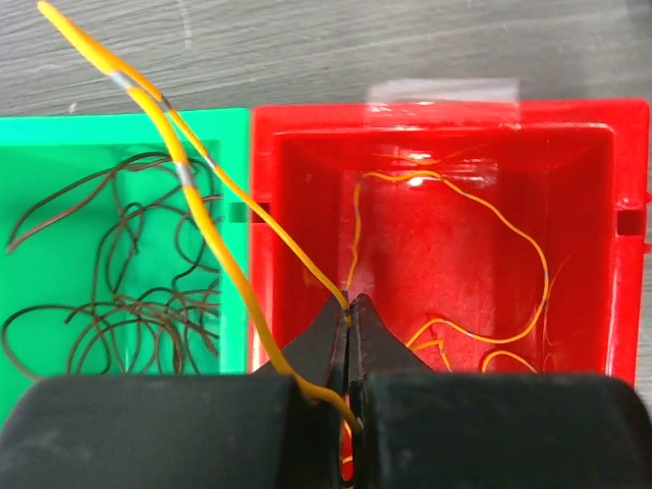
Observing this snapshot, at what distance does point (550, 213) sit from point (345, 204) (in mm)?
93

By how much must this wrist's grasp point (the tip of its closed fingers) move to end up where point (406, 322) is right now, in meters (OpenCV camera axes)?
(0.032, 0.018, 0.061)

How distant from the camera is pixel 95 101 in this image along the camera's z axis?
0.258 m

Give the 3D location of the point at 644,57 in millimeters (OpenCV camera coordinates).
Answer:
(138, -81, 181)

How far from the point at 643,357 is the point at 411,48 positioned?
0.582ft

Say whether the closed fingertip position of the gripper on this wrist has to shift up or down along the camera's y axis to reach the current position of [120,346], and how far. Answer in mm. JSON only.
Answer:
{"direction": "down", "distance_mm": 36}

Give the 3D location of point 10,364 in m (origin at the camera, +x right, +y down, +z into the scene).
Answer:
(-0.130, 0.050, 0.189)

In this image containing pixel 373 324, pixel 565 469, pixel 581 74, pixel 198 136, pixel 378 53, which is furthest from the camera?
pixel 378 53

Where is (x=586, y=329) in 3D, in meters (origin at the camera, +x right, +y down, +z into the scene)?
(0.088, 0.029, 0.141)

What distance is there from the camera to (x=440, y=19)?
0.204 m

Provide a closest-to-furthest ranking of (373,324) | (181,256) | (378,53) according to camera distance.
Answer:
(373,324)
(378,53)
(181,256)

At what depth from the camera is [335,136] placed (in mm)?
140

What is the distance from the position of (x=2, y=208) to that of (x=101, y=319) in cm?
6.6

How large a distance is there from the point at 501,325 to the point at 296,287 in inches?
4.01

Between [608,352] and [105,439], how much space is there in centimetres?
13.6

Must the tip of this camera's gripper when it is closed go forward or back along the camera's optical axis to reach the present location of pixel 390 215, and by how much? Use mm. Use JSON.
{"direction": "forward", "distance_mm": 60}

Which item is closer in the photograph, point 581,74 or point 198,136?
point 198,136

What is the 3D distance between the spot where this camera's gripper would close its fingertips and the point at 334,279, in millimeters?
62

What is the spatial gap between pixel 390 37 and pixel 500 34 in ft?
0.167

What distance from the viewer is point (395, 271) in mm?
210

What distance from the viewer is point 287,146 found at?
0.488 feet

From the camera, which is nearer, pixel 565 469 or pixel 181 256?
pixel 565 469

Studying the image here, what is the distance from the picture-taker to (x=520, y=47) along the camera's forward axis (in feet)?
0.639

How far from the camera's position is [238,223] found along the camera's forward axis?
150mm

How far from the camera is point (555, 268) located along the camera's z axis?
17.8cm

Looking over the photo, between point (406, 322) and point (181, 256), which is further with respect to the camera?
point (181, 256)

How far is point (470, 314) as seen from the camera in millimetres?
201
